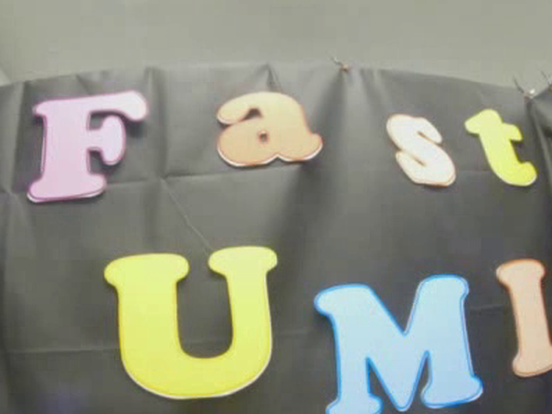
**Question:** Determine whether the spot at pixel (42, 241) or the spot at pixel (245, 93) is closer to the camera.
**Answer:** the spot at pixel (42, 241)

**Question:** How far is the spot at pixel (260, 392) located from the spot at pixel (42, 241) in millimeters?
**Answer:** 597mm

**Question:** Figure out whether the spot at pixel (66, 68) or the spot at pixel (260, 392) is nearer the camera.
**Answer:** the spot at pixel (260, 392)

**Question:** Please compare the spot at pixel (203, 374) and the spot at pixel (522, 184) and say which is nearer to the camera.
**Answer:** the spot at pixel (203, 374)

**Question:** Range to the spot at pixel (419, 346) in millimeters?
**Answer:** 877mm

